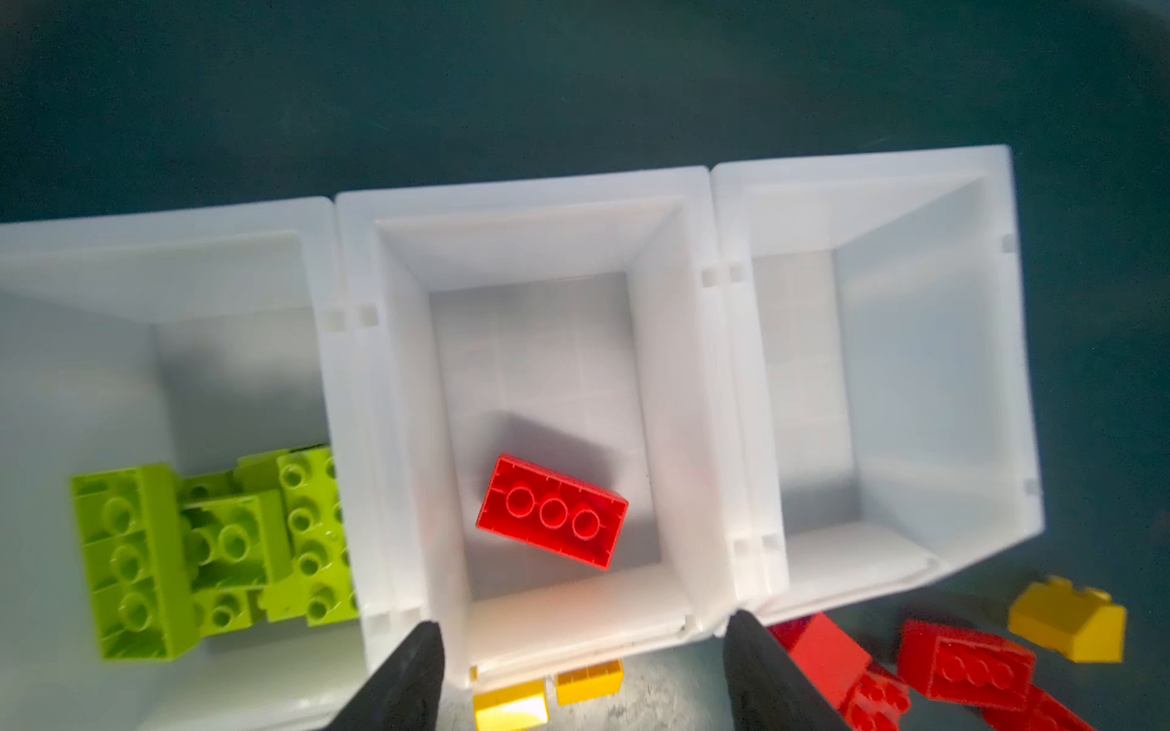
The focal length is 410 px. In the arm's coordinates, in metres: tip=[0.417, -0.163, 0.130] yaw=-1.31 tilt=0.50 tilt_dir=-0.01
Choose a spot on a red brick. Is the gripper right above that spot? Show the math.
Red brick: at (549, 513)
Where the gripper would land: (542, 529)
Gap right in the picture ≈ 0.003 m
Gap up in the picture ≈ 0.007 m
Picture right, in the arm's axes = (cos(yaw), sin(yaw)) = (cos(-1.31), sin(-1.31)) = (0.258, -0.966)
Picture up, in the arm's axes = (-sin(yaw), cos(yaw)) = (0.966, 0.258)
Move = gap right × picture right + gap up × picture up = 0.003 × (0.258, -0.966) + 0.007 × (0.966, 0.258) = (0.008, -0.001) m
Goal = tip + move = (0.417, -0.163) + (0.008, -0.001) = (0.425, -0.164) m
Distance to move = √(0.008² + (-0.001)²) = 0.008 m
Lined up (within 0.02 m)? 0.008 < 0.02, so yes
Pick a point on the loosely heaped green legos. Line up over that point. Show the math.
Loosely heaped green legos: at (208, 546)
Where the gripper would land: (542, 529)
Gap right in the picture ≈ -0.127 m
Gap up in the picture ≈ 0.002 m
Picture right, in the arm's axes = (cos(yaw), sin(yaw)) = (cos(-1.31), sin(-1.31)) = (0.258, -0.966)
Picture up, in the arm's axes = (-sin(yaw), cos(yaw)) = (0.966, 0.258)
Move = gap right × picture right + gap up × picture up = -0.127 × (0.258, -0.966) + 0.002 × (0.966, 0.258) = (-0.031, 0.123) m
Goal = tip + move = (0.417, -0.163) + (-0.031, 0.123) = (0.386, -0.040) m
Distance to move = √((-0.031)² + 0.123²) = 0.127 m
Already lined up (within 0.02 m)? 0.127 ≥ 0.02, so no
